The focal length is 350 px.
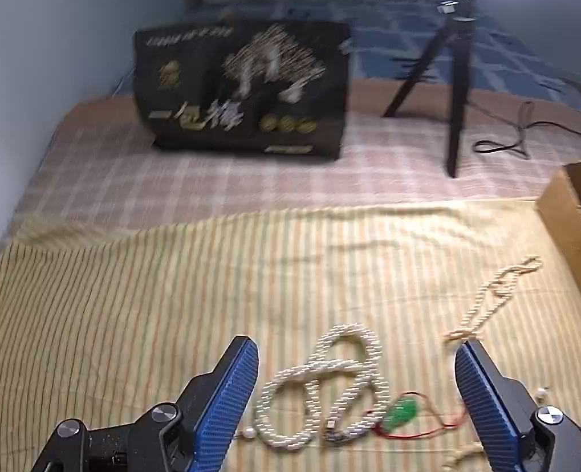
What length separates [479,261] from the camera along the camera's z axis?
0.28 meters

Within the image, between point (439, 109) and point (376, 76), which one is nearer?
point (439, 109)

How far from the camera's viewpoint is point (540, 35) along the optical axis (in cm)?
125.3

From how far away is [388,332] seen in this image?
0.25m

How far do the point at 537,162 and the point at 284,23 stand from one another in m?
0.36

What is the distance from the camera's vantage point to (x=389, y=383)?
22.4 centimetres

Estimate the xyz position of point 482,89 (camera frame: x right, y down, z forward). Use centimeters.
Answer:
(33.0, -27.1, 52.3)

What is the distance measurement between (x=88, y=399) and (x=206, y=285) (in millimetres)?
139

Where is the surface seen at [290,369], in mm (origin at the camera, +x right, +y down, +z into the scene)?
(-2, 92, 233)

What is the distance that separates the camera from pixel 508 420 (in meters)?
0.06

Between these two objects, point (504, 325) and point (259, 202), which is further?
point (259, 202)

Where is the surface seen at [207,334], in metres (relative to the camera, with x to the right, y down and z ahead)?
(-0.065, 0.073, 0.255)

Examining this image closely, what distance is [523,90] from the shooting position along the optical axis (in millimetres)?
541

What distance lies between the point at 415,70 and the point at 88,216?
15.81 inches

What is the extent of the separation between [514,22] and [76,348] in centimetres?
197.8

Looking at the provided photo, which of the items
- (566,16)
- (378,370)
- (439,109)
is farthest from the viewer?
(566,16)

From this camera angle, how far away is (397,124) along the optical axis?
419 millimetres

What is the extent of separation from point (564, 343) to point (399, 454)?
173 mm

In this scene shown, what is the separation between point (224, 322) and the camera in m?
0.26

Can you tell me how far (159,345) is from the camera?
249mm

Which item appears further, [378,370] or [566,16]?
[566,16]

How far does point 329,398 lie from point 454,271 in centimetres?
15.2

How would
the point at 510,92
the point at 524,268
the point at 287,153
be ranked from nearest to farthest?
the point at 524,268 < the point at 287,153 < the point at 510,92
